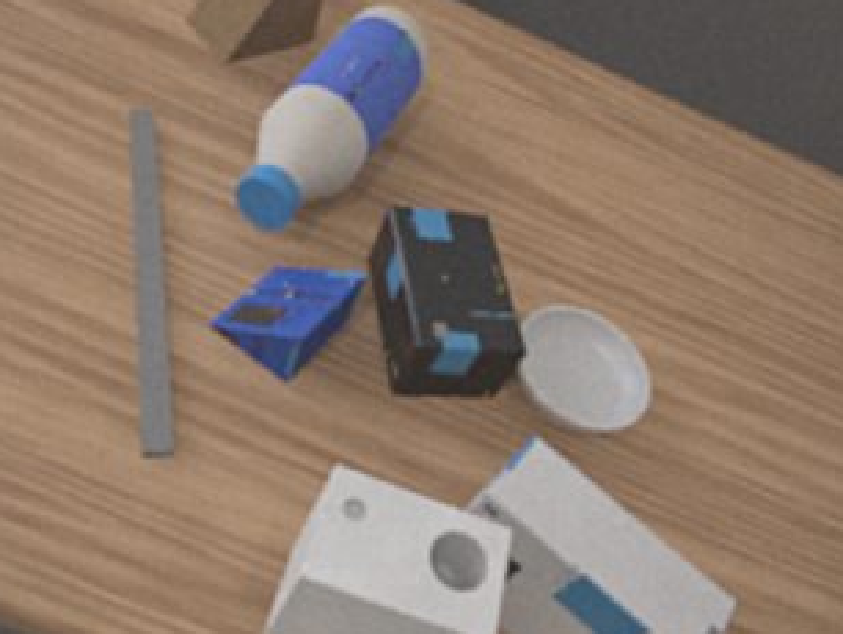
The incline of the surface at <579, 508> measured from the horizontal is 0 deg.
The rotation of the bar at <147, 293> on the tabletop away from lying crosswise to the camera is 77 deg.
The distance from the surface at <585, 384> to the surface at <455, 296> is 9 cm.
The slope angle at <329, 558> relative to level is 0 deg.
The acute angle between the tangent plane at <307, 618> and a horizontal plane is 90 deg.
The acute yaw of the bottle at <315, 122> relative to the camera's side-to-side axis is 69 deg.
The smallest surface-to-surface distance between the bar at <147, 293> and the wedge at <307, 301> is 2 cm.
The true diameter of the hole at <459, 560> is 2 cm.
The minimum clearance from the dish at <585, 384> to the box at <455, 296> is 1 cm.
